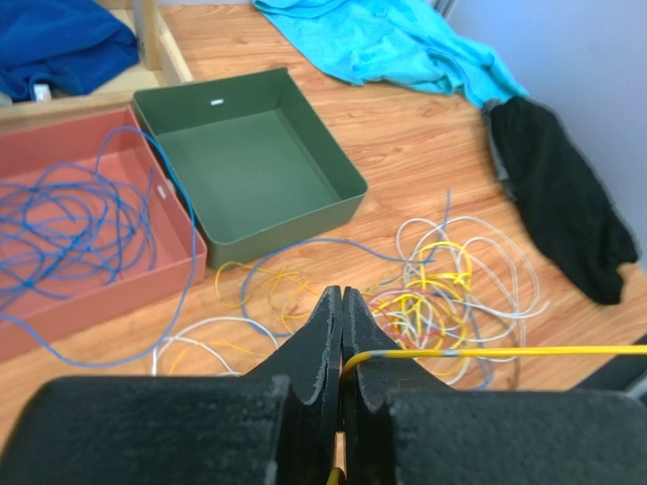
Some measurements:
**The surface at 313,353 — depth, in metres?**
0.090 metres.

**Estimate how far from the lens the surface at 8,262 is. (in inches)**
That's 15.7 inches.

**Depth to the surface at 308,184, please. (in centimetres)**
I'd estimate 53.1 centimetres.

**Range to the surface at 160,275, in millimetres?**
Roughly 377 millimetres.

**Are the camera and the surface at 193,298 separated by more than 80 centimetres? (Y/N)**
N

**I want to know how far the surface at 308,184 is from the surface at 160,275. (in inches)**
Around 8.6 inches, point to point.

